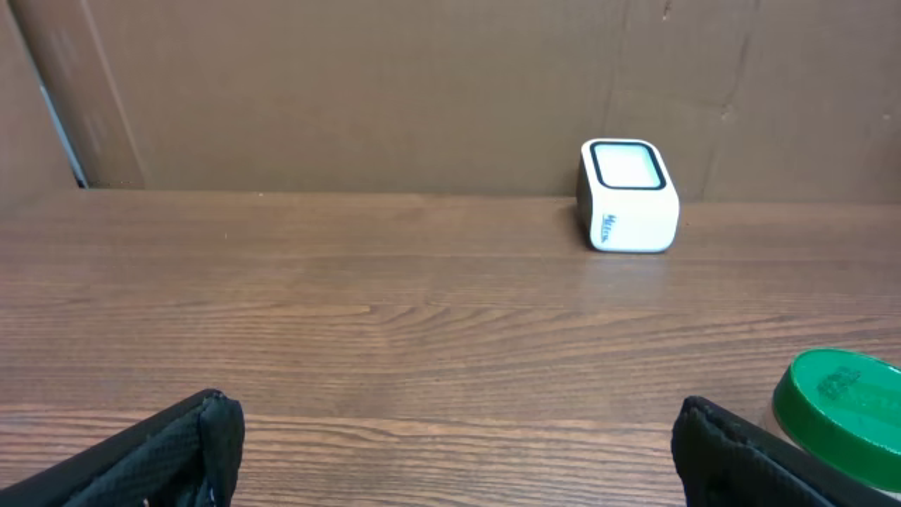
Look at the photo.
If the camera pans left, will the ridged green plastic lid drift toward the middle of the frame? no
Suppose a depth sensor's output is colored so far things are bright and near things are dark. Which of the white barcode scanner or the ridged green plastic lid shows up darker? the ridged green plastic lid
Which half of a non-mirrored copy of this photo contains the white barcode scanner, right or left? right
